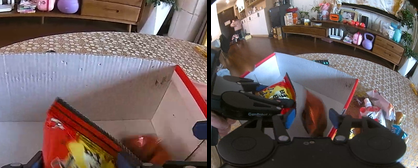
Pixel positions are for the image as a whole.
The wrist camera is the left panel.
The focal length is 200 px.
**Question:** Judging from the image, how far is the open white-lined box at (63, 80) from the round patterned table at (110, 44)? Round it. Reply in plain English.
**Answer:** My estimate is 29 centimetres.

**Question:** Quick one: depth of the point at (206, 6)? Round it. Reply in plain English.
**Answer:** I'd estimate 154 centimetres.

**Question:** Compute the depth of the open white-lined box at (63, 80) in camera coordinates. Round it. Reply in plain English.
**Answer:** I'd estimate 23 centimetres.

